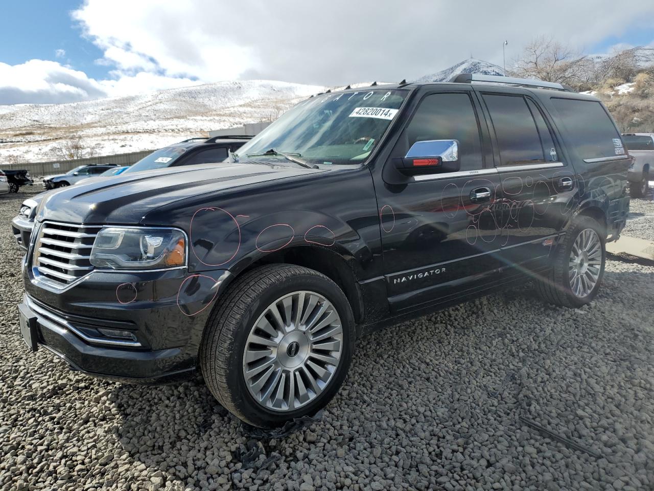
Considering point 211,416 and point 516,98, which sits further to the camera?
point 516,98

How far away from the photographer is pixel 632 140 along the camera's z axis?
12789 millimetres

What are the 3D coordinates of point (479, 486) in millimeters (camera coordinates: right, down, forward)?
(711, 1127, 2137)

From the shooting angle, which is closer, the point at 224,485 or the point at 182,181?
the point at 224,485

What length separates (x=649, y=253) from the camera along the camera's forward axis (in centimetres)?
584

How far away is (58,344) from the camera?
2307mm

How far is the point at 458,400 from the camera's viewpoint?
9.25 feet

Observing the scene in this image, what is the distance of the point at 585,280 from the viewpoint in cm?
434

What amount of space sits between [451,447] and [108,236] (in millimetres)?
2037

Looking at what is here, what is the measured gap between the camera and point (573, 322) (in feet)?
13.1

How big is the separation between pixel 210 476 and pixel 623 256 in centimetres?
609

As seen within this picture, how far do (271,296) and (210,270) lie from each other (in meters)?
0.33

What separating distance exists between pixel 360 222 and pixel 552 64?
4172 cm

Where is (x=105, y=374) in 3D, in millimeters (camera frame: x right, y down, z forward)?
(-1065, 618, 2195)

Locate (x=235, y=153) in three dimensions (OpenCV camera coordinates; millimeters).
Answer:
(-755, -759, 3781)

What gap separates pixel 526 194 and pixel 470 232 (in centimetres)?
73

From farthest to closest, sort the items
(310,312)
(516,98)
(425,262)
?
(516,98)
(425,262)
(310,312)

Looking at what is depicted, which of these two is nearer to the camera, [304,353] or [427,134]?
[304,353]

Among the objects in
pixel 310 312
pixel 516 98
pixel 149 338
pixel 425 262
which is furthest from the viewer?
pixel 516 98

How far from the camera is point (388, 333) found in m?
3.84

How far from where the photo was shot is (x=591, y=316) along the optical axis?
4125 millimetres

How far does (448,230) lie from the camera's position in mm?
3084

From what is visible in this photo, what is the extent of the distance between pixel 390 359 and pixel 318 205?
56.3 inches
